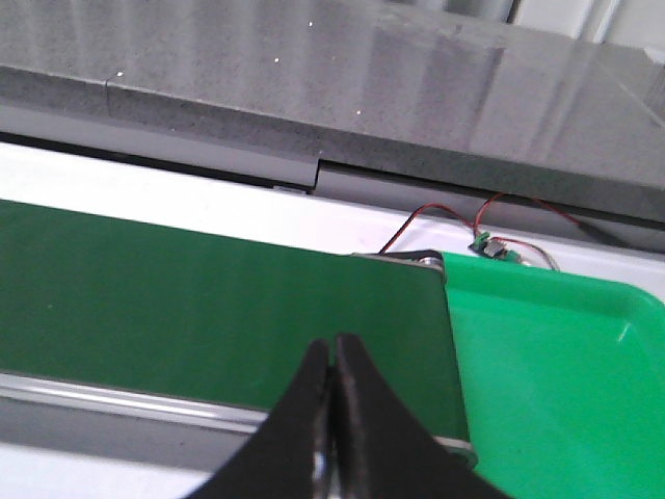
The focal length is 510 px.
how far away is pixel (96,362) from the camera in this shot
Give it in m. Format: JSON
Answer:
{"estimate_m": 0.298}
Tell me how much more distant pixel (466,82) is than pixel (265,100). Give it in m. Format: JSON
Answer:
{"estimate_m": 0.156}
Compute the depth of pixel (136,422) in camera coordinates. Give it in m. Format: JSON
Answer:
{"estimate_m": 0.303}
Which is the more faraway one, pixel (615,54) or pixel (107,40)? Format: JSON
Answer:
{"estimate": "pixel (615,54)"}
